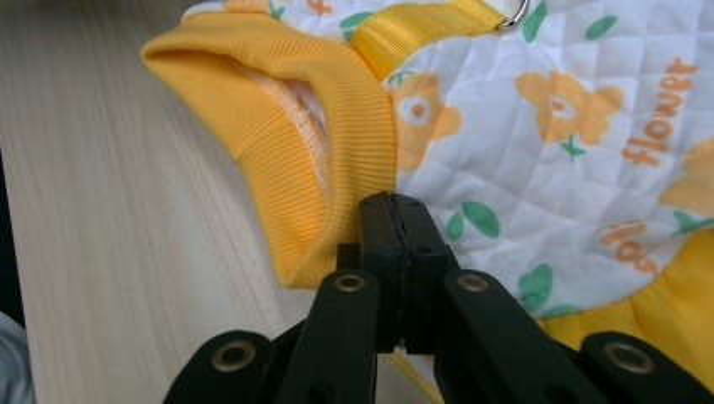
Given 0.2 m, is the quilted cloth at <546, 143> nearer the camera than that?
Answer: Yes
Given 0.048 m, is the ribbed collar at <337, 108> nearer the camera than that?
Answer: No
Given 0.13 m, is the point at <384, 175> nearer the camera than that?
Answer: Yes
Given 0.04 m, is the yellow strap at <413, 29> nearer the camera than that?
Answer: No
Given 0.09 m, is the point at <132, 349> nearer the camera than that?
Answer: No
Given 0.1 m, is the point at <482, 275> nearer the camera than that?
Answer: Yes
